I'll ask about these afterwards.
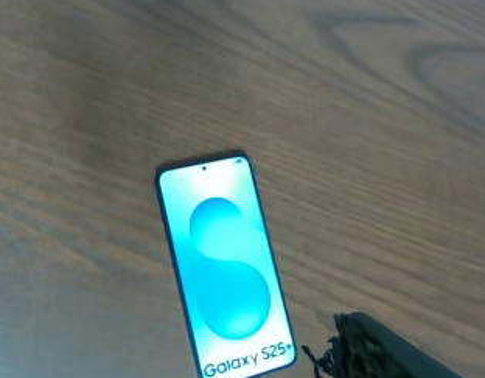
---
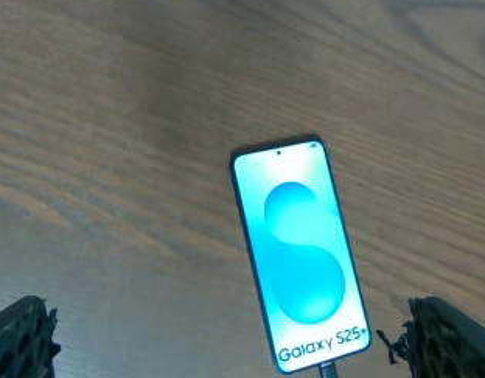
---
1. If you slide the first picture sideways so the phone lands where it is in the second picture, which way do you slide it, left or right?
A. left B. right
B. right
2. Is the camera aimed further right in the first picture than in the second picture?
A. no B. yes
B. yes
